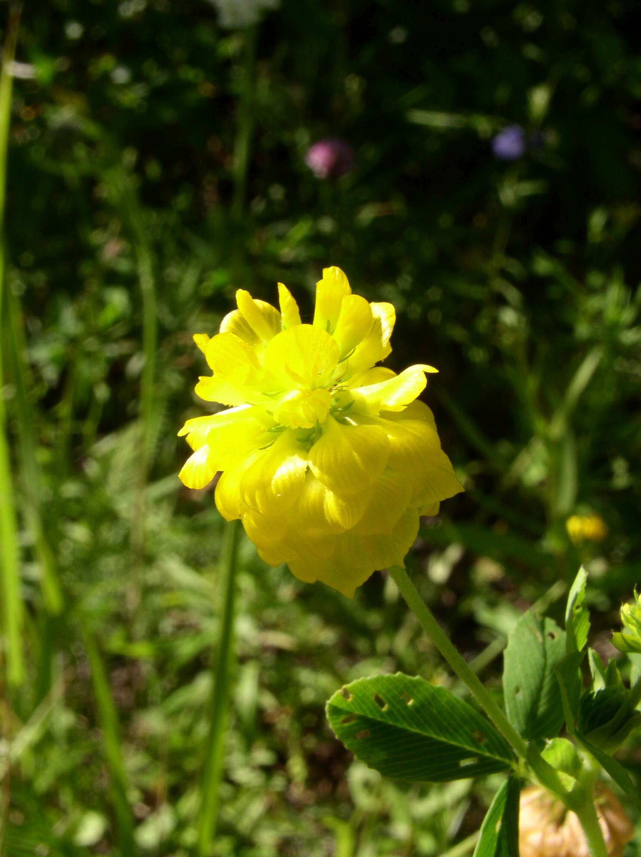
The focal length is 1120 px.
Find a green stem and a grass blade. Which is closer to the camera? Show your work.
Green stem: pixel (478, 687), depth ≈ 5.7 cm
Grass blade: pixel (111, 748), depth ≈ 9.7 cm
Comparison: 5.7 < 9.7
Answer: green stem
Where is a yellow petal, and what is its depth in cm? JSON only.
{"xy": [230, 433], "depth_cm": 6.0}
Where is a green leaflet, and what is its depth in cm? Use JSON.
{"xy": [534, 676], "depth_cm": 6.7}
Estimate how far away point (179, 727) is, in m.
0.133
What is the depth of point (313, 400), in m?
0.060
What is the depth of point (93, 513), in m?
0.141
